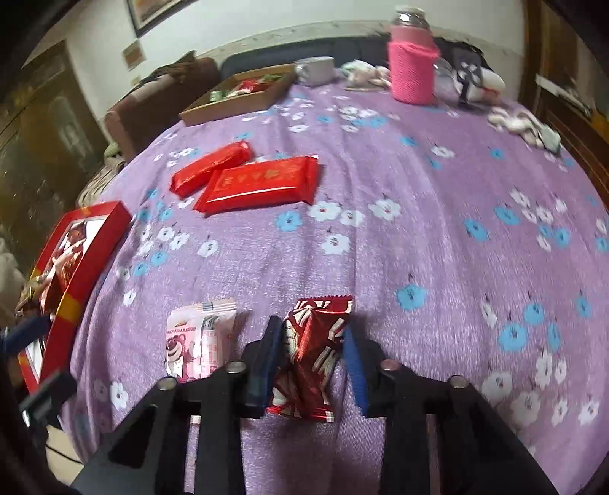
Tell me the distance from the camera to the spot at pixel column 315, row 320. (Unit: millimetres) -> 107 mm.
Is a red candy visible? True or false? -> True.
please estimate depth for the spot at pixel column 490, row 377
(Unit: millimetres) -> 89 mm.
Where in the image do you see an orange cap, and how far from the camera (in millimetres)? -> Not in the image.
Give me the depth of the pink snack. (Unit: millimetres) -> 110 mm.
